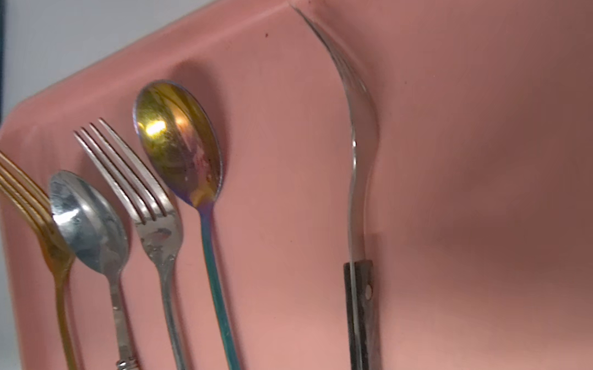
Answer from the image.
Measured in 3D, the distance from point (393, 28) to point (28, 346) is twenty-six centimetres.
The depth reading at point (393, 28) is sixteen centimetres.
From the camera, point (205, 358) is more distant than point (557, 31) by six centimetres.
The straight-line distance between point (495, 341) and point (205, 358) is fourteen centimetres.
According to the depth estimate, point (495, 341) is thirteen centimetres from the camera.
